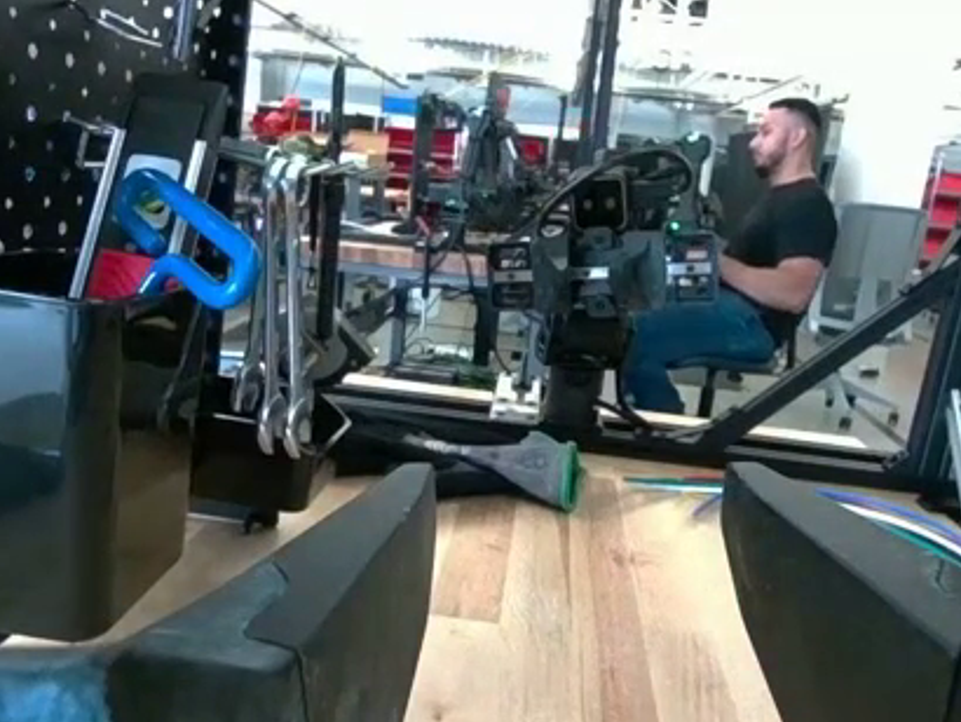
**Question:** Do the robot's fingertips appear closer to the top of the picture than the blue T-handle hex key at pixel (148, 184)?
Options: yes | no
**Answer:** no

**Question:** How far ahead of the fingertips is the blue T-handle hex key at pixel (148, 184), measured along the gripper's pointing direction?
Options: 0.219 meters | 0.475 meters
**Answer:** 0.219 meters

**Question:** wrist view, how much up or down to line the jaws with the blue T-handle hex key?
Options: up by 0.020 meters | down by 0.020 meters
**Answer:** up by 0.020 meters

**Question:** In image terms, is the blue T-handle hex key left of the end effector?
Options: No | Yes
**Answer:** Yes

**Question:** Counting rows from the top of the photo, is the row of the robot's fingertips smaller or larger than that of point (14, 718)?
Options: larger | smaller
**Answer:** smaller

